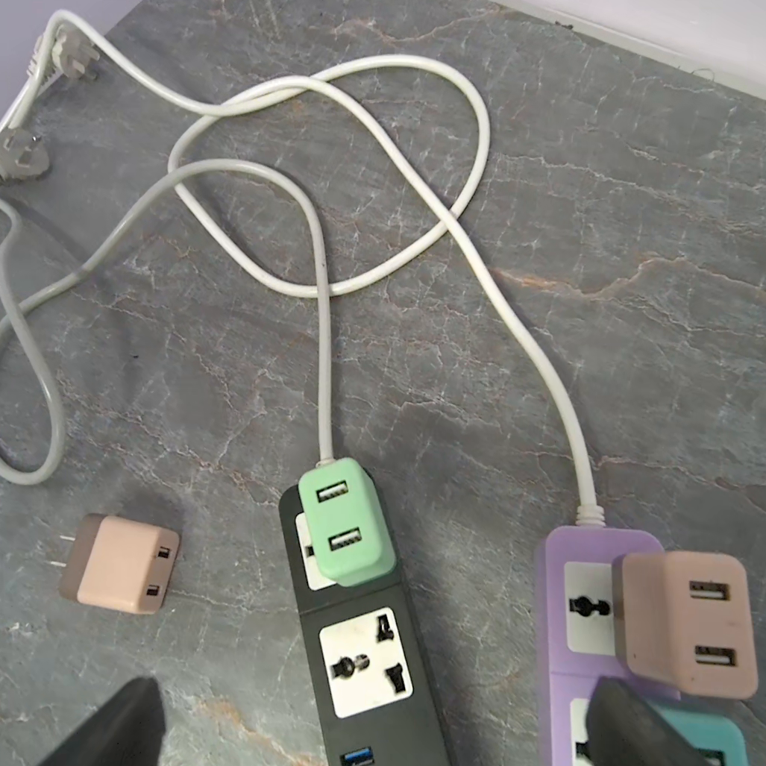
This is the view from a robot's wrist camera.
<question>How much left-right adjustment before the fingers are lined up with the green plug?</question>
<answer>Estimate: 0.007 m to the left.</answer>
<question>How much left-right adjustment before the fingers are lined up with the purple strip?</question>
<answer>Estimate: 0.088 m to the right.</answer>
<question>What is the remaining forward travel for the fingers to reach the purple strip?</question>
<answer>I'd say 0.092 m.</answer>
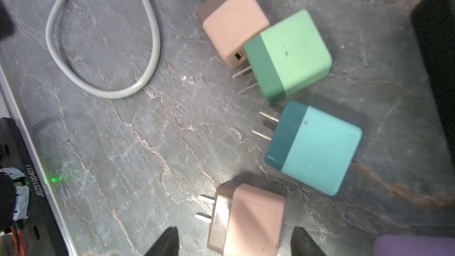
<question>How much left-right adjustment before the fingers are lined up with the green plug at pixel (288, 54)?</question>
<answer>Estimate: 0.036 m to the right.</answer>
<question>How much left-right adjustment before the fingers are lined up with the loose blue plug at pixel (315, 148)?</question>
<answer>Estimate: 0.049 m to the right.</answer>
<question>What is the remaining forward travel for the fingers to reach the green plug at pixel (288, 54)?</question>
<answer>I'd say 0.069 m.</answer>
